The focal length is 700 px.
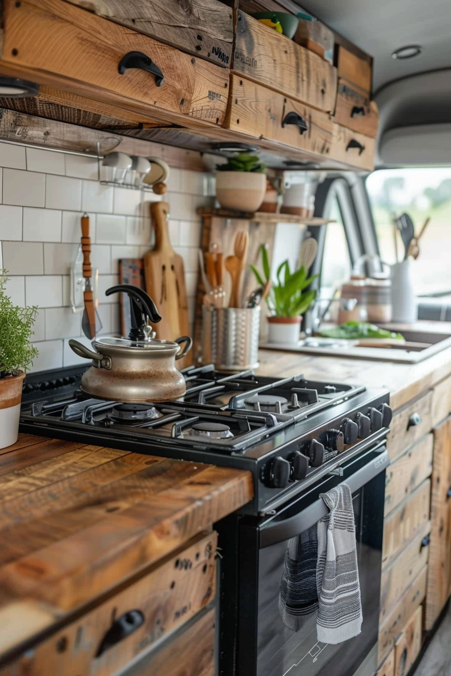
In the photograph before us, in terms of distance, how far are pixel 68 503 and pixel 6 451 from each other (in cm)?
35

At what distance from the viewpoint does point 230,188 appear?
2.59m

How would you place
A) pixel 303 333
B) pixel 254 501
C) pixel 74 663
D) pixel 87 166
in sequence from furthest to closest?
1. pixel 303 333
2. pixel 87 166
3. pixel 254 501
4. pixel 74 663

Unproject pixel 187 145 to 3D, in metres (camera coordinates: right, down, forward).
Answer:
(-0.13, -0.66, 2.39)

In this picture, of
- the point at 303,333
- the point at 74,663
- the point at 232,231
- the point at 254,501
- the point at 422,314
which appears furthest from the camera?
the point at 422,314

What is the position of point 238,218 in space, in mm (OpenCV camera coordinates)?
(51, -461, 2693)

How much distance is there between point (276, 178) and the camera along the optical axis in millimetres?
3027

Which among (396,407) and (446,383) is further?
(446,383)

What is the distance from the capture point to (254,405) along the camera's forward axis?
1.82 meters

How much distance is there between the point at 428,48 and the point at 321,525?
2.34 m

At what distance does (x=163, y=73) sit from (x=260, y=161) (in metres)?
1.27

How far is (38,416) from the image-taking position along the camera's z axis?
63.8 inches

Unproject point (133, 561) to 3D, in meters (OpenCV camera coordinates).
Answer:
(-0.13, 0.32, 0.99)

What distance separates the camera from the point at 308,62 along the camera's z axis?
87.3 inches

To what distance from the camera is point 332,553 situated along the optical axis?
5.19ft

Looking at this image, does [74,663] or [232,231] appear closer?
[74,663]

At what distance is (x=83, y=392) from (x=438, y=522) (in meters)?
1.76

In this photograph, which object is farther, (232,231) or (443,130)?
(443,130)

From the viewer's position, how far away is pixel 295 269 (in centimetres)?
354

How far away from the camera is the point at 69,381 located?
6.49 ft

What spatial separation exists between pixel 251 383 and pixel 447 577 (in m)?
1.54

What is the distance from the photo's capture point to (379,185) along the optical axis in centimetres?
444

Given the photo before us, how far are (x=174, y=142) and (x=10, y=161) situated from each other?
0.69m
